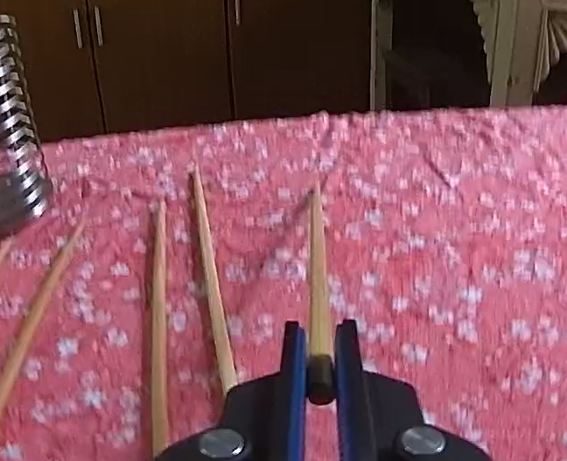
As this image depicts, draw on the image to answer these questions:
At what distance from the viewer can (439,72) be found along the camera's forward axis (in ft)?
3.654

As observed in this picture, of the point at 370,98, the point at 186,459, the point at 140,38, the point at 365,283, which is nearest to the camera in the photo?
the point at 186,459

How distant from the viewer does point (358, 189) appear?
0.368 meters

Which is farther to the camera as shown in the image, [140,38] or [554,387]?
[140,38]

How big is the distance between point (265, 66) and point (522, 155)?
3.770 feet

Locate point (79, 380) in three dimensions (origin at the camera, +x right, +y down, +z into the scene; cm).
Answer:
(-9.6, 7.0, 23.2)

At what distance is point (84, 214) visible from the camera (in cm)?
34.9

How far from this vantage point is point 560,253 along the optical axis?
0.298m

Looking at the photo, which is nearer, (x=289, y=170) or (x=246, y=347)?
(x=246, y=347)

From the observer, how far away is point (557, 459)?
0.601ft

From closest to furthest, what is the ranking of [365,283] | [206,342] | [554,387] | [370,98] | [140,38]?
[554,387] < [206,342] < [365,283] < [140,38] < [370,98]

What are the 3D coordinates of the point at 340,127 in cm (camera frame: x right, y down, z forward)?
(4.9, -8.9, 45.9)

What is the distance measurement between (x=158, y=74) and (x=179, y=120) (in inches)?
5.90

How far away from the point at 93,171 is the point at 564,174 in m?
0.371

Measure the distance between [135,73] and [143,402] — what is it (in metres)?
1.336

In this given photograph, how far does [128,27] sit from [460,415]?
1370 mm

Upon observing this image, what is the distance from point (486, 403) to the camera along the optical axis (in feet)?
0.695

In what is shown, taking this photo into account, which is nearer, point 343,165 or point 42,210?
point 42,210

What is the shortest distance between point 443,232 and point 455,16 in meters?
1.311

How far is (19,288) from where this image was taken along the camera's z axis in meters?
0.286

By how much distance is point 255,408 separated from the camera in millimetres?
88

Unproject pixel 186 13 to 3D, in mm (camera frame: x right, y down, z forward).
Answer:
(-264, -573, 1336)

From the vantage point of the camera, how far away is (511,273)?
11.22 inches
